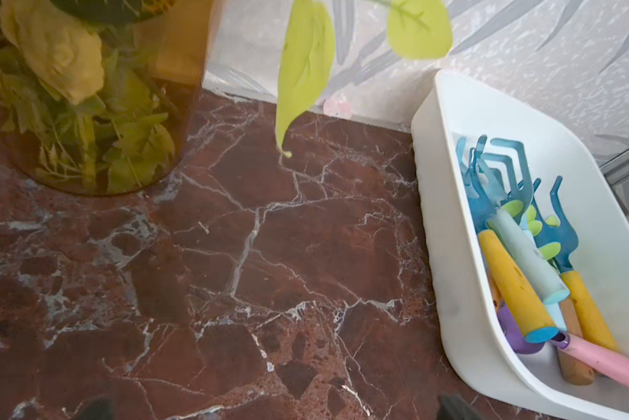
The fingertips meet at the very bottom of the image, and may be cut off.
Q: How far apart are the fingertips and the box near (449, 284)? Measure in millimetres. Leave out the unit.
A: 257
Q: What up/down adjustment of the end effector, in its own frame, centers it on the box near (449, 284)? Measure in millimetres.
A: 99 down
